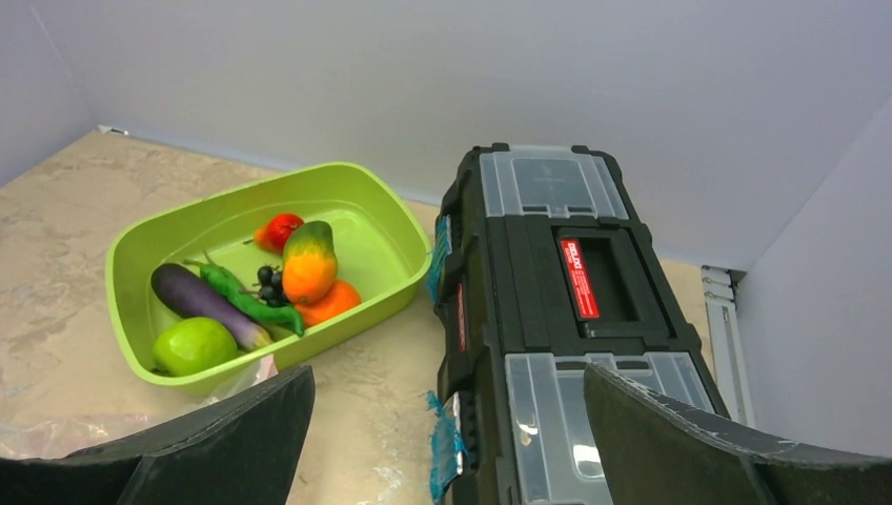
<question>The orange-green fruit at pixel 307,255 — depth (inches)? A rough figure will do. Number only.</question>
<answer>20</answer>
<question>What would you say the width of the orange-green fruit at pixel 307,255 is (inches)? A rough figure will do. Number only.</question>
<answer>2</answer>
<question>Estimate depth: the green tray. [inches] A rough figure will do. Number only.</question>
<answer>28</answer>
